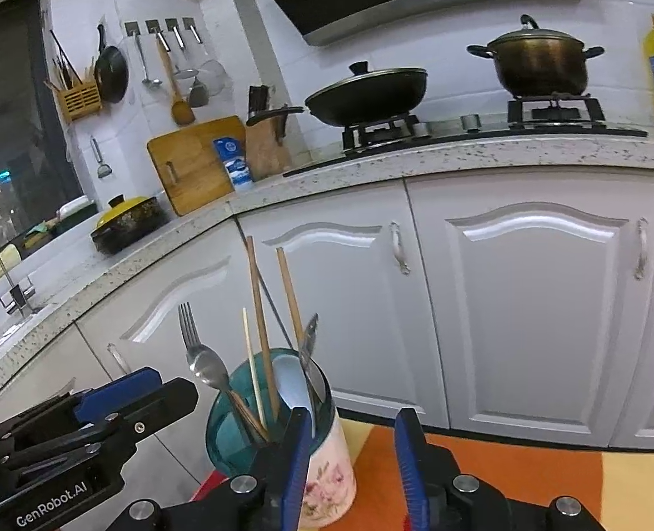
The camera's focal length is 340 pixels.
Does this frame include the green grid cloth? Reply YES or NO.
NO
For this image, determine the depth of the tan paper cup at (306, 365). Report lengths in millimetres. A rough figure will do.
not found
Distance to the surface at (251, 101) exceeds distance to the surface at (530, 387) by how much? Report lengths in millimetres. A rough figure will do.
451
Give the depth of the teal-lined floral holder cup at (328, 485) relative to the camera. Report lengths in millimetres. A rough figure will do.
238
